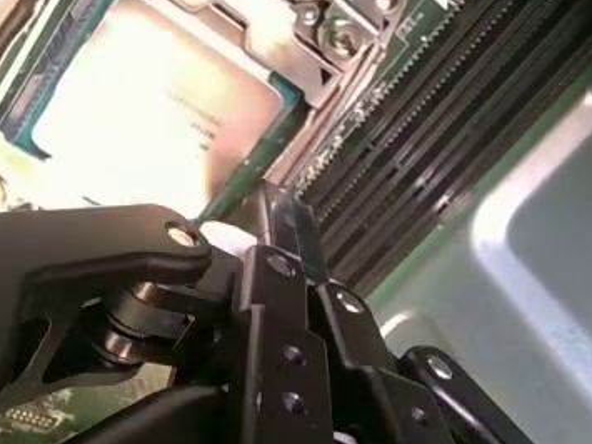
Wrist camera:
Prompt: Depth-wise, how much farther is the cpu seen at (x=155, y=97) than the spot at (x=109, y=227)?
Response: 3.6 centimeters

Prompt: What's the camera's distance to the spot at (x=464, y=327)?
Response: 17.7 centimeters

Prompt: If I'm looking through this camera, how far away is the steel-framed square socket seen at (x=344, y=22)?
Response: 13.9 centimeters

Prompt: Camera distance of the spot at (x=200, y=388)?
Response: 8.6 centimeters

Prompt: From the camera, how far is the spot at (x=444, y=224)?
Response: 18.6 centimeters

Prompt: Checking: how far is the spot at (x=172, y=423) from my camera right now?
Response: 7.7 centimeters

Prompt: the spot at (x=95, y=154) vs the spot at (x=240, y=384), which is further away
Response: The spot at (x=95, y=154)

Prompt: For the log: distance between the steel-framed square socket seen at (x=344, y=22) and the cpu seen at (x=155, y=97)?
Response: 4.2 centimeters

